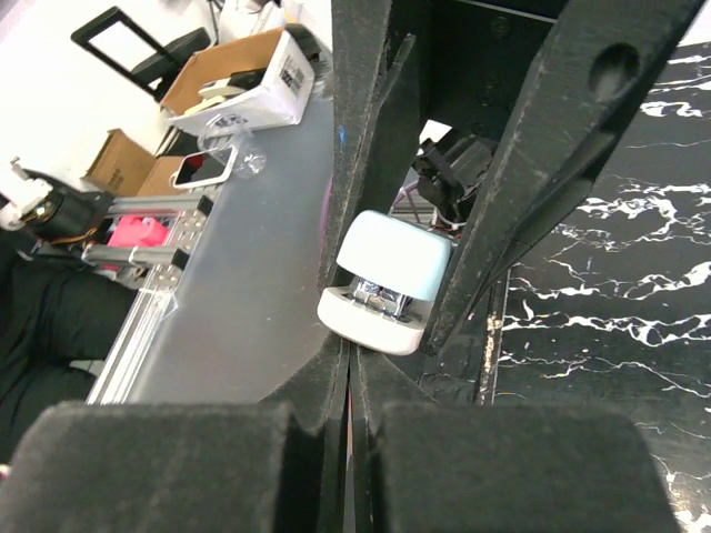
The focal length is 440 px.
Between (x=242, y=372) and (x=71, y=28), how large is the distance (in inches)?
74.55

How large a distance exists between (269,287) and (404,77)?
21.53 inches

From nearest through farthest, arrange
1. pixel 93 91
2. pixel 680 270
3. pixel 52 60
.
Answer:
pixel 680 270, pixel 52 60, pixel 93 91

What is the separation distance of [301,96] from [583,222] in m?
0.538

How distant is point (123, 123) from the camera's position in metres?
1.930

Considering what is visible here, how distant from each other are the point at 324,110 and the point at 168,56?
1.150 meters

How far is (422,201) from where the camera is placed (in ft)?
1.954

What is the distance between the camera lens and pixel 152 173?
1.730 m

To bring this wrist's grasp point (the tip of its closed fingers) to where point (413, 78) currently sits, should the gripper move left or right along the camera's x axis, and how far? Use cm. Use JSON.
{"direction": "right", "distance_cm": 1.7}

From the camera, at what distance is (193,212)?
2.554 ft

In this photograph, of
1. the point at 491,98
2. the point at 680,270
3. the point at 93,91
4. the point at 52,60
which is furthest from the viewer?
the point at 93,91

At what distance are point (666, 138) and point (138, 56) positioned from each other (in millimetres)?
1960

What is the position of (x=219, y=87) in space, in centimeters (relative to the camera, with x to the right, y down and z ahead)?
(-25.3, -34.0, 80.1)

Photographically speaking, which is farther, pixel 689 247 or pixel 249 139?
pixel 249 139

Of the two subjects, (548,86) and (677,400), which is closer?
(548,86)

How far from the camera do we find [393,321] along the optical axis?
107 mm

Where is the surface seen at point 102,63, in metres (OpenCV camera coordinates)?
(-1.085, -0.887, 1.844)

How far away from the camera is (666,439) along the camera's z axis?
1.204ft

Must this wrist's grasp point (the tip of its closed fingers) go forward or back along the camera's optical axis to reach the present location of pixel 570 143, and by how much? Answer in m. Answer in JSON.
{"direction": "back", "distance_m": 0.059}

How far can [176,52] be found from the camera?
1.612 metres

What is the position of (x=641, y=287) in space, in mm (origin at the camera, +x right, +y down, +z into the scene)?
(284, 16, 430)

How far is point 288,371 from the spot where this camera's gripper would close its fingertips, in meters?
0.429

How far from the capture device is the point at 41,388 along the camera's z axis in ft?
2.520

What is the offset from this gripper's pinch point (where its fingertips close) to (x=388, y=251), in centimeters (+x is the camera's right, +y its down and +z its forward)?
(0.9, -2.4, -4.3)

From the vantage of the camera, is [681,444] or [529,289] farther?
[529,289]

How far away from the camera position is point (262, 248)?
68.0cm

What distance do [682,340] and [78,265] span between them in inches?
40.84
